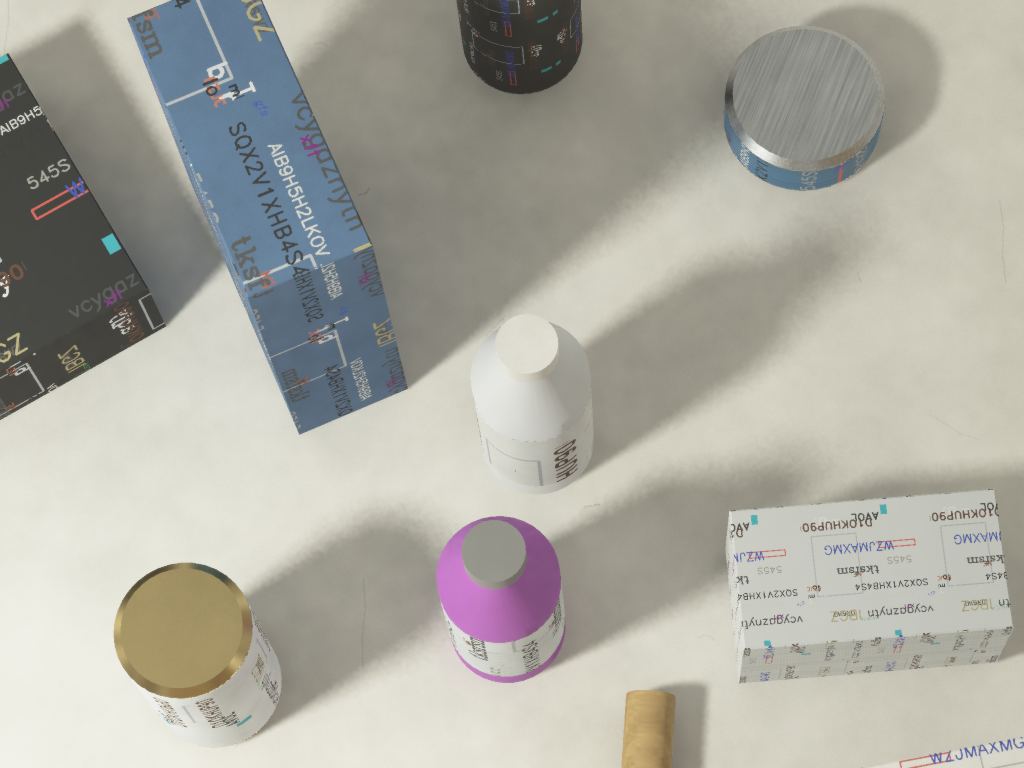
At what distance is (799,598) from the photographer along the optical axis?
4.443 ft

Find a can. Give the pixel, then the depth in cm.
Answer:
(198, 654), 130.9 cm

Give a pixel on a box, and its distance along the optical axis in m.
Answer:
(867, 585), 1.355 m

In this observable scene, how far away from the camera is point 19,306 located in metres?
1.439

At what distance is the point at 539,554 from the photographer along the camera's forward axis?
4.346 ft

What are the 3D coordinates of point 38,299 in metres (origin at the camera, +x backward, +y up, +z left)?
(-1.440, 0.044, 0.244)

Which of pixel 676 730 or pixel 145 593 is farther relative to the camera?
pixel 676 730

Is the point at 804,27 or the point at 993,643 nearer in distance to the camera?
the point at 993,643

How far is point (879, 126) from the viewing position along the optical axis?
4.860 ft

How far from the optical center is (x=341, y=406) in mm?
1458

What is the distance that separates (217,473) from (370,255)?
223 mm

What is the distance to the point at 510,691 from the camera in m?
1.421

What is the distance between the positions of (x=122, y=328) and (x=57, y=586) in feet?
0.456

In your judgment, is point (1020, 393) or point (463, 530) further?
point (1020, 393)

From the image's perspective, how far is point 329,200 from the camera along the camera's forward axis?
1.290 m

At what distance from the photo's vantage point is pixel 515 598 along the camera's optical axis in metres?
1.314

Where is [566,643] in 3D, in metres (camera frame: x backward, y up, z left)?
(-1.428, -0.133, -0.028)

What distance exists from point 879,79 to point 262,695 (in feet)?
1.517

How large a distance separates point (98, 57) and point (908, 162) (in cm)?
45.0
